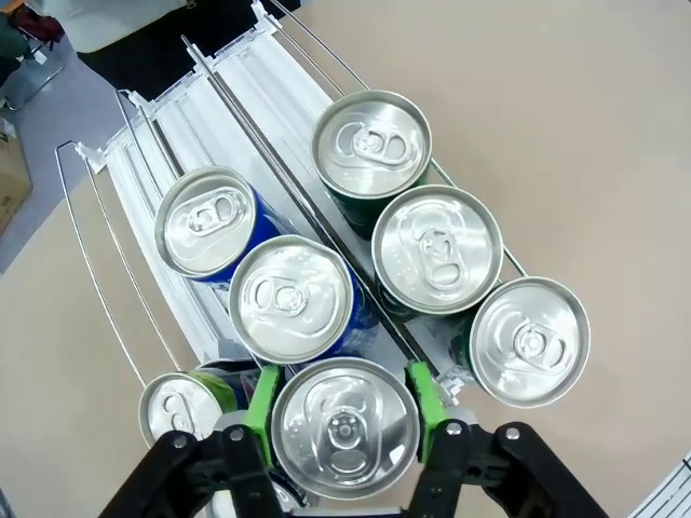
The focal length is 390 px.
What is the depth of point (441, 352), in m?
0.271
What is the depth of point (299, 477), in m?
0.114
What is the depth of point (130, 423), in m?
0.299
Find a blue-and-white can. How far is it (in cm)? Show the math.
Location: (298, 308)
Endpoints: (238, 335), (353, 277)
Apparent size = sqrt((353 - 238)^2 + (335 - 277)^2) = 129 px
Physical size ≈ 5.1 cm
Distance from the camera = focal length * physical size / apparent size = 390 * 5.1 / 129 = 15.4 cm
